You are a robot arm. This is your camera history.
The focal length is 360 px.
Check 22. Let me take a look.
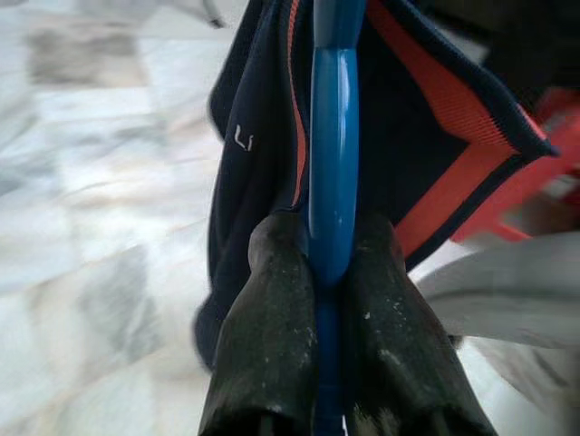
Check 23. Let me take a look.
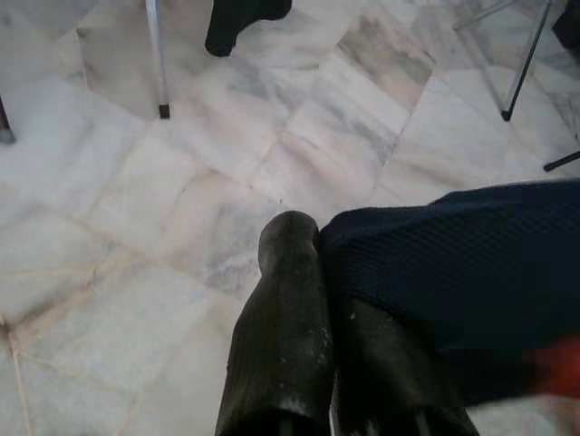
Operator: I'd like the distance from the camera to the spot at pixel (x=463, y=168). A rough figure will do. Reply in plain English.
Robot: Close to 101 cm.
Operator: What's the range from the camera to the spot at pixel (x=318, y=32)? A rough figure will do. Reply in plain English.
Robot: 107 cm or so.
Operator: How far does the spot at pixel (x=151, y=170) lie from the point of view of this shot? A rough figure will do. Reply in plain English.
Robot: The camera is 77 cm from the spot at pixel (x=151, y=170).
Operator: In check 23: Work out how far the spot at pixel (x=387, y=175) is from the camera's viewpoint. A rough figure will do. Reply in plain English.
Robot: It's 93 cm away.
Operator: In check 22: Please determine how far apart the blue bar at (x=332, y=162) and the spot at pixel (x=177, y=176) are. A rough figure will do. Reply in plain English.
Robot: Best guess: 91 cm.
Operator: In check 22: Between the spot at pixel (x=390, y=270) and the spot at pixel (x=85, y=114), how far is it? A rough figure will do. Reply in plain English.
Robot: roughly 109 cm
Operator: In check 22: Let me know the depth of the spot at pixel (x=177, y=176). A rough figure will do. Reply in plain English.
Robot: It's about 92 cm away.
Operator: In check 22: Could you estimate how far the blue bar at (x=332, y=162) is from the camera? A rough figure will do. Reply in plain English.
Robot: Depth: 7 cm.
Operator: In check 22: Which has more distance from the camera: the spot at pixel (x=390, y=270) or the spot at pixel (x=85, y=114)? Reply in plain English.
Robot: It's the spot at pixel (x=85, y=114).
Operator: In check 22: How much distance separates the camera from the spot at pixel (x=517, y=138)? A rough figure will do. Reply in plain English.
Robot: Approximately 9 cm.
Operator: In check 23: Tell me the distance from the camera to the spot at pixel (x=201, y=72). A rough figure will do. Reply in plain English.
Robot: 90 cm or so.
